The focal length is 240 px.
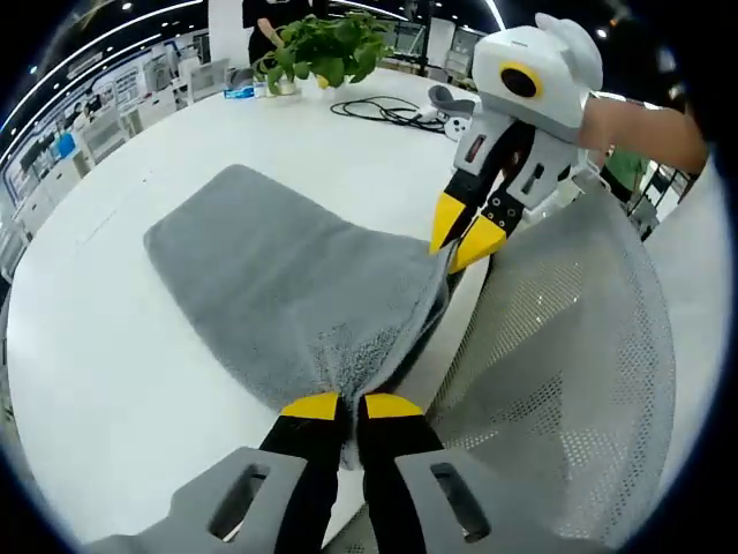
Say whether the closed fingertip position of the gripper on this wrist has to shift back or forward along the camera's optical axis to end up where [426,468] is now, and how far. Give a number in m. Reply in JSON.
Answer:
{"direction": "back", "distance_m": 0.075}

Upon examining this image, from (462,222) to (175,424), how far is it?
28.2cm

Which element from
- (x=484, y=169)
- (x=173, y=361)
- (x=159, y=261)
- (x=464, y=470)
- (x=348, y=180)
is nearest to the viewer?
(x=464, y=470)

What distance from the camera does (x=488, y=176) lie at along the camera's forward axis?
0.147 metres

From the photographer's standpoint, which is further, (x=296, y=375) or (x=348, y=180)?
(x=348, y=180)

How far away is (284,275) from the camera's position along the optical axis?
0.215m

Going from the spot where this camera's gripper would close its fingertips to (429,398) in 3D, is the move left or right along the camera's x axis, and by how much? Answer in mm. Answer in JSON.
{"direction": "right", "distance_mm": 58}

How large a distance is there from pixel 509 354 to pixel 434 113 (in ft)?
1.937

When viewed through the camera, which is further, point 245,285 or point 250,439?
point 245,285

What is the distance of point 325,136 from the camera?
1.340 ft

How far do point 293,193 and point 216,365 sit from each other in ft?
0.720

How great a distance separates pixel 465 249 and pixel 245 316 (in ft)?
0.597

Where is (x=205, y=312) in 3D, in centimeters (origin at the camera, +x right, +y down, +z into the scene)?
(-14.5, 2.9, 19.4)

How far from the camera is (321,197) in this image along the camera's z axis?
0.297 meters

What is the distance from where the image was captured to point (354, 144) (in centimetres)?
39.4

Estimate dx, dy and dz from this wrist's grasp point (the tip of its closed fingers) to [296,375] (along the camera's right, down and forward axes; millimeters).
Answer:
(-45, 18, 40)

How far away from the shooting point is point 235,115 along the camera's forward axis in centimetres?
49.3

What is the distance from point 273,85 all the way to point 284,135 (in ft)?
0.882

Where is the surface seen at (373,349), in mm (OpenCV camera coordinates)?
(5, 32, 114)

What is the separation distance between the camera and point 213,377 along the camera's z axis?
166 millimetres

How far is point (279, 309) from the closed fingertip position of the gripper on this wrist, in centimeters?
10.0

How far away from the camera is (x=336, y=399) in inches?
3.74

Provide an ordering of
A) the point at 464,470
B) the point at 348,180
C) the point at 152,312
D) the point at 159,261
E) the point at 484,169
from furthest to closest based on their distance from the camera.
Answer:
the point at 348,180 → the point at 159,261 → the point at 152,312 → the point at 484,169 → the point at 464,470

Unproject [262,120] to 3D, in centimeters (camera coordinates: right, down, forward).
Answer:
(-23.8, -38.4, 45.9)

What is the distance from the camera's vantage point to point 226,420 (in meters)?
0.149

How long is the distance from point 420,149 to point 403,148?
3.7cm

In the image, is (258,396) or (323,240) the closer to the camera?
(258,396)
